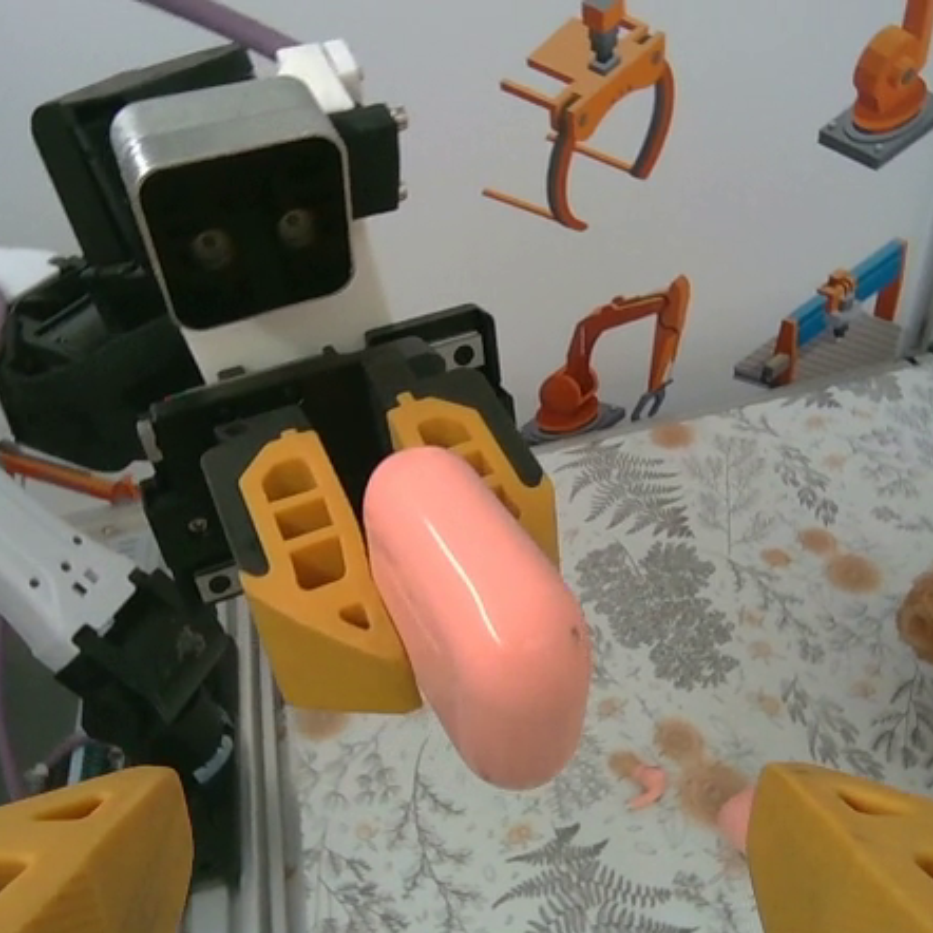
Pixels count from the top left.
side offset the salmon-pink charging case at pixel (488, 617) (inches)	right by 0.1
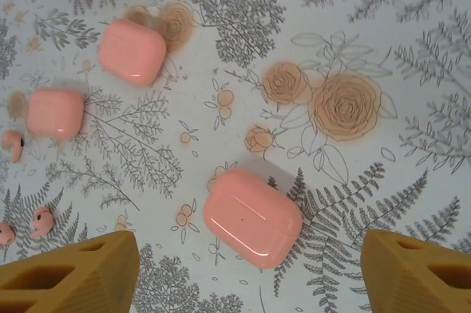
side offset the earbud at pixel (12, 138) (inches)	left by 9.2
